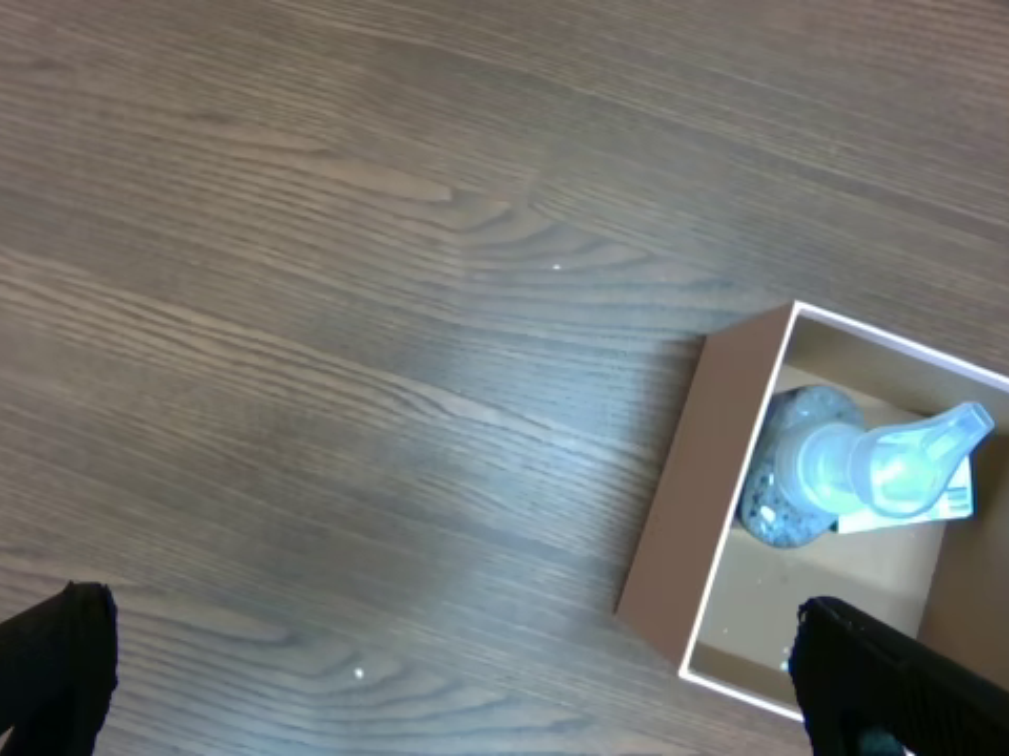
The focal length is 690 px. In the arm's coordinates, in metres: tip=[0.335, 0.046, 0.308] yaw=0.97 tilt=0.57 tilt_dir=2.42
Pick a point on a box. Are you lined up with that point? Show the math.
Box: at (986, 584)
Spot straight below the gripper: (417, 493)
Error right in the picture ≈ 0.323 m
Error up in the picture ≈ -0.048 m
Picture right, in the arm's axes = (cos(yaw), sin(yaw)) = (cos(0.97), sin(0.97)) = (0.565, 0.825)
Picture up, in the arm's axes = (-sin(yaw), cos(yaw)) = (-0.825, 0.565)
Move = error right · picture right + error up · picture up = 0.323 · (0.565, 0.825) + (-0.048) · (-0.825, 0.565) = (0.222, 0.239) m
Target = tip + move = (0.335, 0.046) + (0.222, 0.239) = (0.557, 0.285) m
Distance to move = √(0.222² + 0.239²) = 0.326 m
Lined up (within 0.02 m)? 0.326 ≥ 0.02, so no
